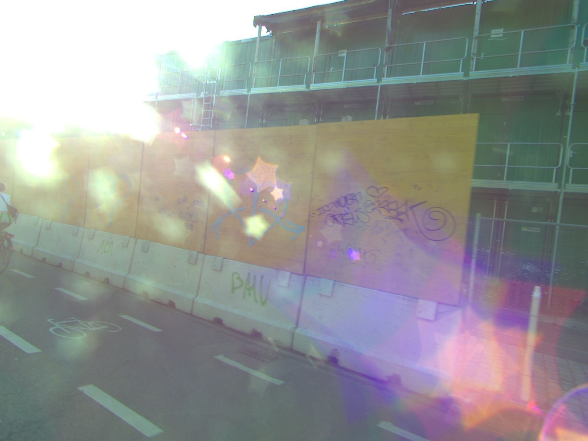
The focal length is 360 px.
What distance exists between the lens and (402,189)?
4.31 metres

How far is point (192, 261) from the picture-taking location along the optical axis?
6.22 m

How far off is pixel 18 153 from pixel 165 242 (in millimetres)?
6921

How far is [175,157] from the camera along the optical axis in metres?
6.72

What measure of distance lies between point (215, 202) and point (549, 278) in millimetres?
8573

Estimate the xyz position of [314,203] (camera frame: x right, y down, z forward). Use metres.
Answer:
(0.28, -0.23, 4.97)

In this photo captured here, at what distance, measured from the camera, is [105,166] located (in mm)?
7990

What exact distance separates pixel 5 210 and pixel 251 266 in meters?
5.41

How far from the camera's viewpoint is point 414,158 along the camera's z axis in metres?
4.24

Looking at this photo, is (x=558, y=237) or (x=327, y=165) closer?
(x=327, y=165)

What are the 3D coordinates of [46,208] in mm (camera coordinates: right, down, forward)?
(-6363, -296, 9394)

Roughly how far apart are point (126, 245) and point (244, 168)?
3.34 m

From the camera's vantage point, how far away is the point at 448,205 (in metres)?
4.03

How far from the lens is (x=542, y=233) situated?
9936 mm

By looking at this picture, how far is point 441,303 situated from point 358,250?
1.15 m

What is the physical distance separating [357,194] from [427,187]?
859mm

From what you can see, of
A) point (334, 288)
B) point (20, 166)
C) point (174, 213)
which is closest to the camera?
point (334, 288)

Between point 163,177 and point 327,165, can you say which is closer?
point 327,165

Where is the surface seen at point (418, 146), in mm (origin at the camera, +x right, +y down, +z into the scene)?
(1444, -829, 4230)

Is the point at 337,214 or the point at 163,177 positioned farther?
the point at 163,177

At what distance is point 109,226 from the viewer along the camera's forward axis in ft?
25.6

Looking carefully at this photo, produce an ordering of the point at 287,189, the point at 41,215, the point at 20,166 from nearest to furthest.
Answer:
the point at 287,189 → the point at 41,215 → the point at 20,166

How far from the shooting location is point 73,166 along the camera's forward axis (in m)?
8.78
